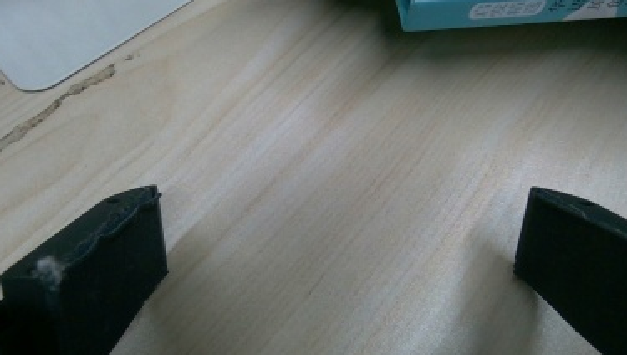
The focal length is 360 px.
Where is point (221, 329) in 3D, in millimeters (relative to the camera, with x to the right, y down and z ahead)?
(-23, 37, 89)

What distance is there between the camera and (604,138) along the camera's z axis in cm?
11.6

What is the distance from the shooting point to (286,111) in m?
0.118

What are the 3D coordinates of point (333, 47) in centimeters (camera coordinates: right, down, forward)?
(0.7, -4.7, 13.1)

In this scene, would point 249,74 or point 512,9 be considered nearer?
point 512,9

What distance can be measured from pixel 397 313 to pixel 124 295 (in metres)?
0.063

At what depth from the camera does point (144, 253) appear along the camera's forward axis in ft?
0.244

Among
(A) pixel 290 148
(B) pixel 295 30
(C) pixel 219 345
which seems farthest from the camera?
(B) pixel 295 30

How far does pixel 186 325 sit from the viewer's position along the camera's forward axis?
3.51 inches

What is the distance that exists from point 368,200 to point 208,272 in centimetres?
4.8

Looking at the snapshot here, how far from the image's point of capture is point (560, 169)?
0.363 ft

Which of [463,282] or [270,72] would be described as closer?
[463,282]

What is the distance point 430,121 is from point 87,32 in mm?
127

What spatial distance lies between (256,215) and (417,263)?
0.150 feet

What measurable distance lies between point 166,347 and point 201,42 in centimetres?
10.1

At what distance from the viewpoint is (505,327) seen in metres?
0.091

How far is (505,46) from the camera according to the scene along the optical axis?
133 mm

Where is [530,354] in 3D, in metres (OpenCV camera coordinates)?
(0.053, 0.043, 0.088)

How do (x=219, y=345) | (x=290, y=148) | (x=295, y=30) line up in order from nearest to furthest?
(x=219, y=345) < (x=290, y=148) < (x=295, y=30)

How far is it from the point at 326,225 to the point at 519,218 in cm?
5.5

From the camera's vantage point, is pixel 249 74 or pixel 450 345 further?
pixel 249 74

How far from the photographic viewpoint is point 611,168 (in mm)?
111

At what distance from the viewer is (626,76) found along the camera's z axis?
12.7cm
